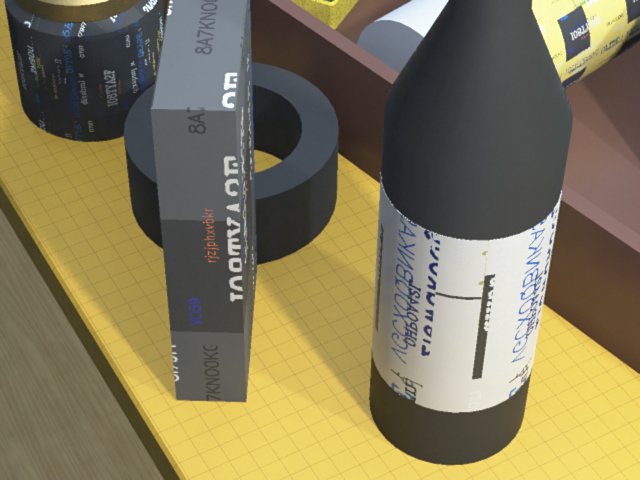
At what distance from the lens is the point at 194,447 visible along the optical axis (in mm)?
727

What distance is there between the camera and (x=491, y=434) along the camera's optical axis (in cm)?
71.2

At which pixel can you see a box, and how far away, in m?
[207, 194], 0.648 m

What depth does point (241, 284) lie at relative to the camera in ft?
2.254

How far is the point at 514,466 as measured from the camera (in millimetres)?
721

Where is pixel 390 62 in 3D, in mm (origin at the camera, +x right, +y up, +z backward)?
(39, 98, -842)

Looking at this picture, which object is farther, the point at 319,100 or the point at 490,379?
the point at 319,100

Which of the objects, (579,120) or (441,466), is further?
(579,120)

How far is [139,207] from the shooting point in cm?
81.9

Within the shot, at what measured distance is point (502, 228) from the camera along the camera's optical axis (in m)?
0.612

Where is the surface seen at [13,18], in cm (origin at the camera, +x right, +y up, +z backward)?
(-16.7, 12.1, -83.4)

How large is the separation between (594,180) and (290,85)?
0.179 m

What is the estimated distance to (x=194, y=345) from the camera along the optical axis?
71.7 cm

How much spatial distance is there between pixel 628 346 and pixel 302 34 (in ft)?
0.816

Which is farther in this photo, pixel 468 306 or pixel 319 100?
pixel 319 100

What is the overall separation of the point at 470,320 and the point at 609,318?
0.136 metres

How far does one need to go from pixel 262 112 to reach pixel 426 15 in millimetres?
108

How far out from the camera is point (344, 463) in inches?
28.41
